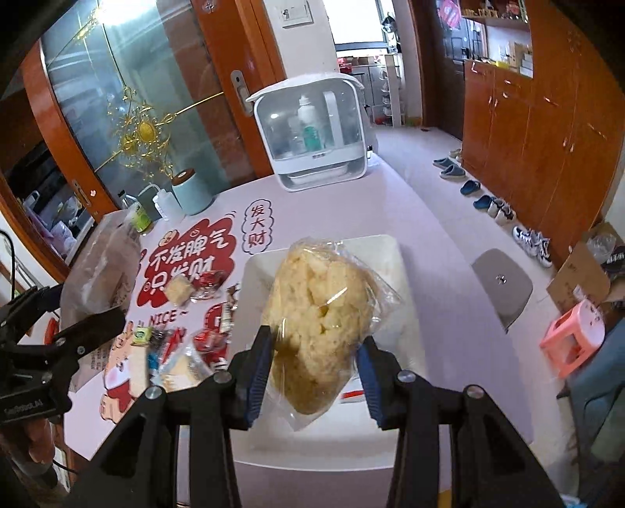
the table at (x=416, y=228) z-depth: 0.47 meters
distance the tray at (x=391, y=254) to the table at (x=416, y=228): 0.15 meters
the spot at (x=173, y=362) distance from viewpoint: 0.36 meters
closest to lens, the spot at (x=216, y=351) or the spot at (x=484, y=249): the spot at (x=216, y=351)
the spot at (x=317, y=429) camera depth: 0.28 meters
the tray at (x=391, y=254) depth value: 0.37 meters
